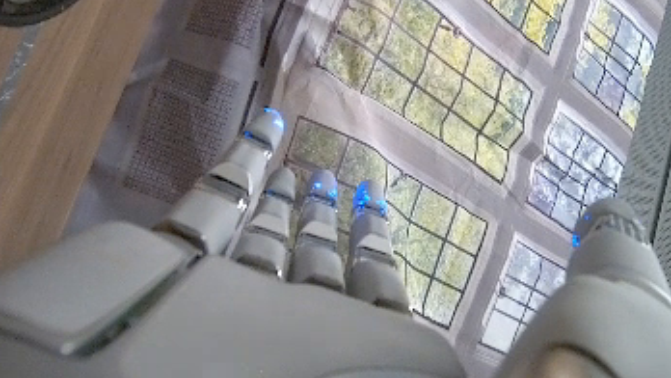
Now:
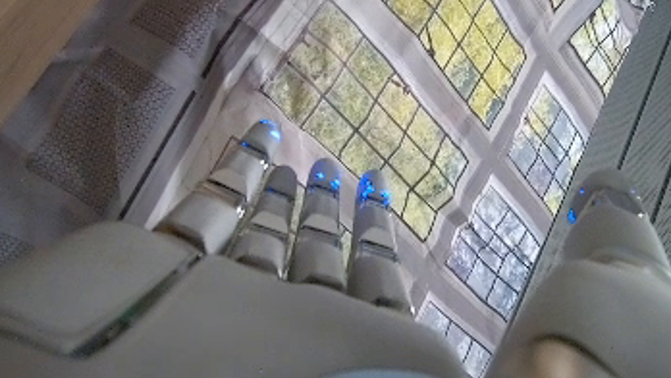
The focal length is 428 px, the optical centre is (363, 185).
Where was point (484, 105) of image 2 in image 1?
[539, 29]
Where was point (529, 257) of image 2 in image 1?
[612, 178]
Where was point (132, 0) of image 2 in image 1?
[182, 9]
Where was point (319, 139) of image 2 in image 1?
[381, 101]
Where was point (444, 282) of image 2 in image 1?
[529, 220]
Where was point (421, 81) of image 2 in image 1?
[470, 20]
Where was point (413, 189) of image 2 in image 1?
[481, 132]
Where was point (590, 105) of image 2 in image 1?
[654, 3]
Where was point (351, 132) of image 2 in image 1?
[410, 86]
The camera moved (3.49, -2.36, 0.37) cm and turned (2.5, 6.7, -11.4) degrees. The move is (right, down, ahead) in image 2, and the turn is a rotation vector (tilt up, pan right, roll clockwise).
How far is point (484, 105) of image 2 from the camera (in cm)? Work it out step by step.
In image 1: (539, 29)
Lens distortion: small, but non-square pixels can throw off triangulation
Estimated depth ≈ 75.4 cm
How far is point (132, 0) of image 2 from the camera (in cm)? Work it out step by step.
In image 1: (182, 9)
Lens distortion: small, but non-square pixels can throw off triangulation
Estimated depth ≈ 54.0 cm
